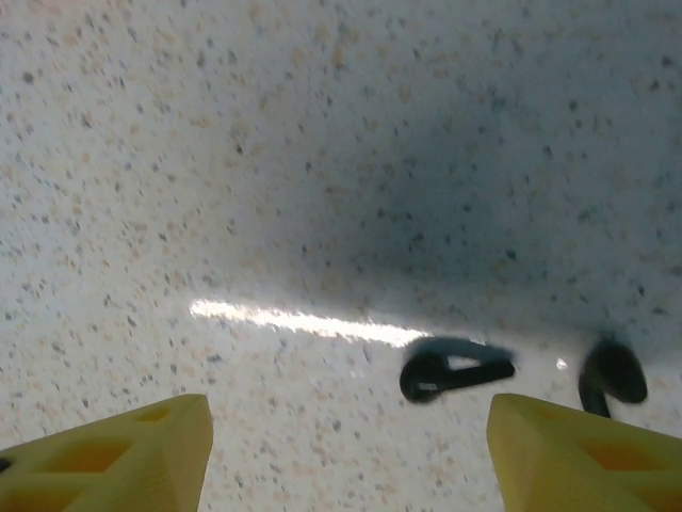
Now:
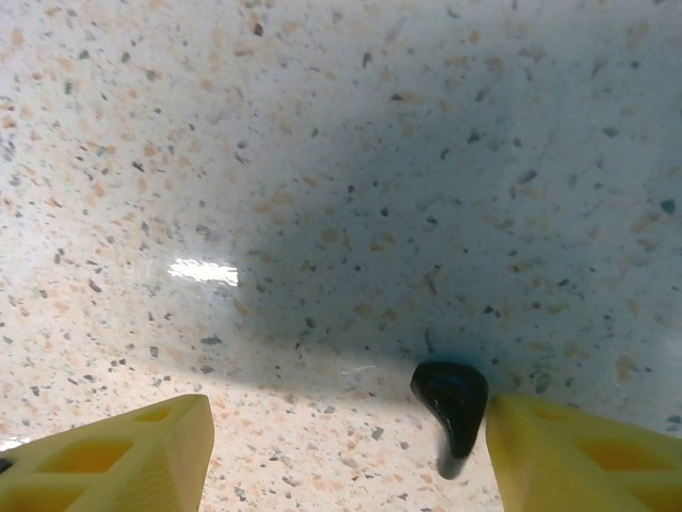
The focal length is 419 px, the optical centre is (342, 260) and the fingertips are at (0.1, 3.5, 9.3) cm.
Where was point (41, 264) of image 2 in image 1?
[94, 306]
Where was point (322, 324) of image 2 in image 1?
[292, 344]
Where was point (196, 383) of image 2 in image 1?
[204, 392]
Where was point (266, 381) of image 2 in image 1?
[255, 388]
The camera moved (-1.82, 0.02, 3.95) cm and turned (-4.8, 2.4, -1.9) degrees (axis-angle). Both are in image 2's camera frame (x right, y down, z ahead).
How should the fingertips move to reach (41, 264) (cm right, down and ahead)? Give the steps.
Same point in image 1: (94, 306)
Lens distortion: small
Corrected for the turn = (94, 306) rotated by (4.8, -2.4, 1.9) degrees = (70, 263)
Parallax in x = 70 - 41 = 29 px
Pixels from centre = 70 - 342 = -272 px
Depth = (focal length × move right - pixels from centre × move ahead) / parallax = (419 × (-1.82) - (-272) × 3.95) / 29 = (-762.58 - (-1074.4)) / 29 = 311.82 / 29 = 10.8 cm
Right of the camera = (x - centre x) × depth / focal length = (41 - 342) × 10.8 / 419 = -7.8 cm
Down from the camera = (y - centre y) × depth / focal length = (264 - 260) × 10.8 / 419 = 0.1 cm
Offset = (right, down, depth) - fingertips = (-7.8, 0.1, 10.8) - (0.1, 3.5, 9.3) = (-7.9, -3.4, 1.5) cm
Would the fingertips close on that exact spot? no
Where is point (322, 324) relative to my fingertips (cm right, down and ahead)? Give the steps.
Same point in image 1: (292, 344)
Lens distortion: small
Corrected for the turn = (292, 344) rotated by (4.8, -2.4, 1.9) degrees = (273, 306)
Parallax in x = 273 - 322 = -49 px
Pixels from centre = 273 - 342 = -69 px
Depth = (focal length × move right - pixels from centre × move ahead) / parallax = (419 × (-1.82) - (-69) × 3.95) / (-49) = (-762.58 - (-272.55)) / (-49) = -490.03 / (-49) = 10.0 cm
Right of the camera = (x - centre x) × depth / focal length = (322 - 342) × 10.0 / 419 = -0.5 cm
Down from the camera = (y - centre y) × depth / focal length = (324 - 260) × 10.0 / 419 = 1.5 cm
Offset = (right, down, depth) - fingertips = (-0.5, 1.5, 10.0) - (0.1, 3.5, 9.3) = (-0.6, -2.0, 0.7) cm
Would the fingertips close on that exact spot? maybe
